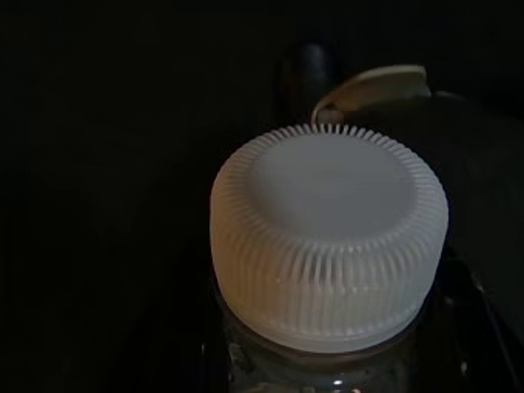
Query: What does the ribbed white cap at <329, 214> measure across?
A) 13.3 centimeters B) 7.9 centimeters C) 2.8 centimeters D) 4.7 centimeters
Result: C) 2.8 centimeters
